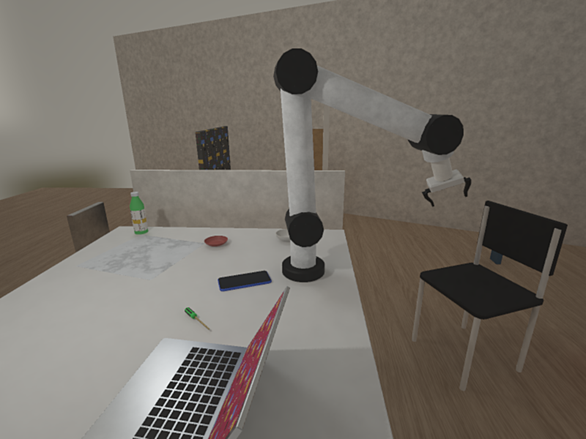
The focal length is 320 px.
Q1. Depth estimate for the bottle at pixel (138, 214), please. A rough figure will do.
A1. Its depth is about 1.4 metres.

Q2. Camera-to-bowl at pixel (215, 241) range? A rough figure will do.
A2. 1.3 metres.

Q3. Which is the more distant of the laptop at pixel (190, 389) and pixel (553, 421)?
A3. I think pixel (553, 421).

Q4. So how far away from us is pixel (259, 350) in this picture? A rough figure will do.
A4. Looks like 0.5 metres.

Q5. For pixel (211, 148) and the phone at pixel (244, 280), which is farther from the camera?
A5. The farther one is pixel (211, 148).

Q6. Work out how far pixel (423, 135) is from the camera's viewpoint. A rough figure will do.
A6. It's 0.9 metres away.

